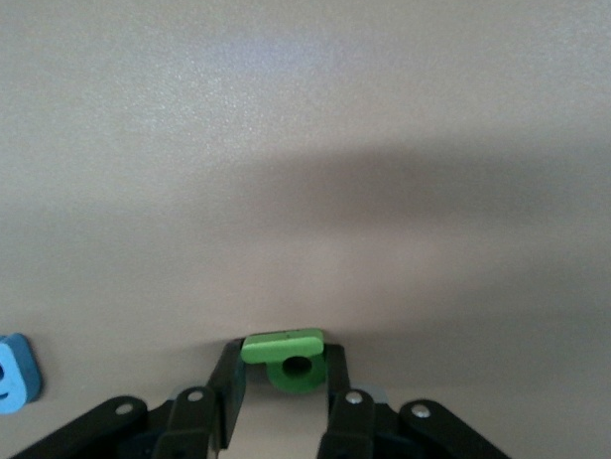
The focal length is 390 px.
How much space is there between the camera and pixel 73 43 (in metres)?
0.139

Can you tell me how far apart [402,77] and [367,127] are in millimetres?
20

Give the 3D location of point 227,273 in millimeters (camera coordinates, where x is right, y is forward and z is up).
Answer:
(-31, 152, -17)

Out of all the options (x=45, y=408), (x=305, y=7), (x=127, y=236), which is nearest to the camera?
(x=305, y=7)

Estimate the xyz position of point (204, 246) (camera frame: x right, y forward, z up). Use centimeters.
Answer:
(-3.9, 15.0, -0.7)

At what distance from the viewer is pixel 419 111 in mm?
133

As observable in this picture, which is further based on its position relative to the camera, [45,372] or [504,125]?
[45,372]

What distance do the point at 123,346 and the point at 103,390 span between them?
2.5 centimetres

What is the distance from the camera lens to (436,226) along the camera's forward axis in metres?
0.141

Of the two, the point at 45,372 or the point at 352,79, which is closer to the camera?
the point at 352,79

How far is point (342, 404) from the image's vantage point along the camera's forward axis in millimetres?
114

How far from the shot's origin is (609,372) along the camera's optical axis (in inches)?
5.78

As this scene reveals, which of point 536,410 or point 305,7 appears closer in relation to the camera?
point 305,7

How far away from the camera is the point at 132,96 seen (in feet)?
0.462

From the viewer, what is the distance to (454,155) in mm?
135

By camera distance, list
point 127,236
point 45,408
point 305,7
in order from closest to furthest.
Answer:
point 305,7 → point 127,236 → point 45,408

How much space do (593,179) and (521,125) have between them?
3.2 cm

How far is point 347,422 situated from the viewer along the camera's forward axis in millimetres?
104

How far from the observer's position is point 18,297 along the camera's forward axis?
16.2 cm

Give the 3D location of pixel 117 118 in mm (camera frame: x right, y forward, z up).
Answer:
(-70, 143, 41)

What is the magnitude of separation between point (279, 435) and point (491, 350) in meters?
0.096

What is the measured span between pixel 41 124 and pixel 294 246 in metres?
0.107

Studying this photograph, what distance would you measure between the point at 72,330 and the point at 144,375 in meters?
0.035
